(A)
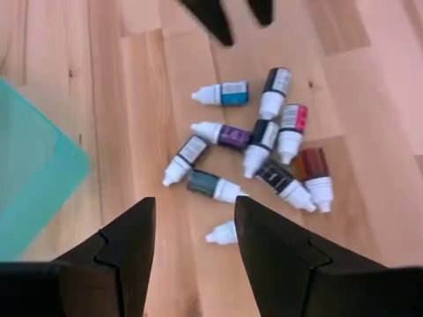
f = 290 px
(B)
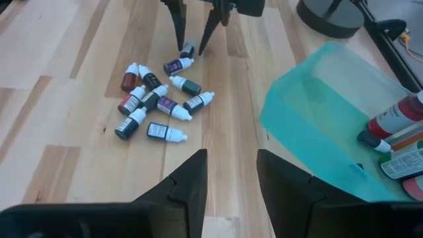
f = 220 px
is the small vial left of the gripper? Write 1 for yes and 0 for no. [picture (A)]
0
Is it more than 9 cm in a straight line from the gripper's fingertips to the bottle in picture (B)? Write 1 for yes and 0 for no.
1
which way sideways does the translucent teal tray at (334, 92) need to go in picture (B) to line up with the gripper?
left
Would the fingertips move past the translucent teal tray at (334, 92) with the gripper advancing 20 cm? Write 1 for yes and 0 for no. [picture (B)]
0
